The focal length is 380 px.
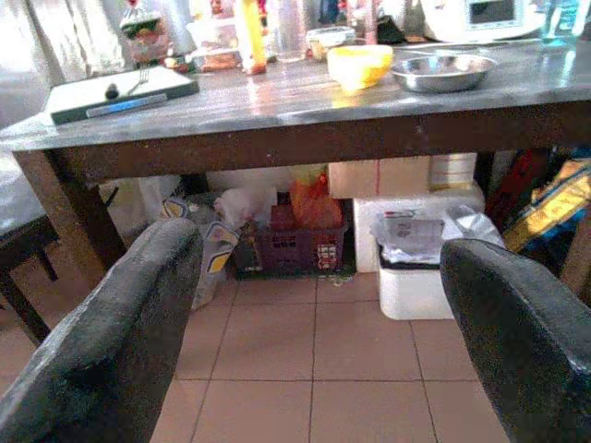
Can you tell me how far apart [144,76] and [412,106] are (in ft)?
2.118

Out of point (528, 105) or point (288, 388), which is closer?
point (528, 105)

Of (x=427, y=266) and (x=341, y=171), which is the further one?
(x=341, y=171)

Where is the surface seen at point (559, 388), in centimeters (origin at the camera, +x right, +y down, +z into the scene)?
(4.1, 2.7, 6.0)

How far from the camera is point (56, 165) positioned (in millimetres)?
676

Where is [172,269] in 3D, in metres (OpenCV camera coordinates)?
(-0.027, 0.010, 0.079)

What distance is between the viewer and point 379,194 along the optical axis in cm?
114.9

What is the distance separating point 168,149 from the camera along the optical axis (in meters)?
0.614

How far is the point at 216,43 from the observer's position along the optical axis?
0.965 m

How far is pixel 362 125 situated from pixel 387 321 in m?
0.722

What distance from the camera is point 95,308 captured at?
64 millimetres

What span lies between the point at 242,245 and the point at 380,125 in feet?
2.598

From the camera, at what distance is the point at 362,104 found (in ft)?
1.823

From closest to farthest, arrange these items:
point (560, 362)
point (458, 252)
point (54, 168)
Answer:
point (560, 362), point (458, 252), point (54, 168)

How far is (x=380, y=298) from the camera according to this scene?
1125 millimetres

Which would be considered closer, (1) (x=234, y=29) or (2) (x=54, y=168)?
(2) (x=54, y=168)

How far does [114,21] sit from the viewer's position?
108.6 centimetres

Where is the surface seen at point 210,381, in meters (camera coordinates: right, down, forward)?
(-0.245, 0.436, 1.020)

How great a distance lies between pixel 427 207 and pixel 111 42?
1.060m

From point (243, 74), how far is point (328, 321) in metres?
0.741

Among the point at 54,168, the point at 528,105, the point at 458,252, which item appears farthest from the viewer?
the point at 54,168

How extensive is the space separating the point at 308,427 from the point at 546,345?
3.125 feet

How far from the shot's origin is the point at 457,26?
0.847 metres
